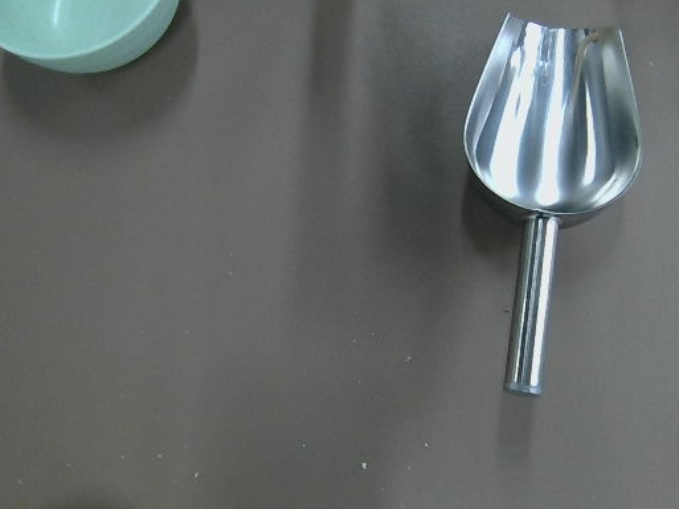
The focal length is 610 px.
> what depth is pixel (342, 266) at
[1] 37.5 centimeters [2] 74.4 centimeters
[1] 37.5 centimeters
> Is distance camera to pixel (260, 495) smaller than 64 centimeters?
[1] No [2] Yes
[2] Yes
> pixel (507, 212) further than 82 centimeters from cam
[1] No [2] Yes
[1] No
> What's the z-distance of pixel (65, 213) from the camera?
[1] 40.4 centimeters [2] 19.6 centimeters
[1] 40.4 centimeters
> How far would I have to move to get from pixel (260, 495) to pixel (65, 213) in a straight line?
[1] 21.6 centimeters [2] 43.3 centimeters [3] 86.8 centimeters
[1] 21.6 centimeters
> the depth at pixel (223, 241)?
[1] 13.4 centimeters [2] 22.8 centimeters [3] 65.8 centimeters [4] 38.7 centimeters
[4] 38.7 centimeters
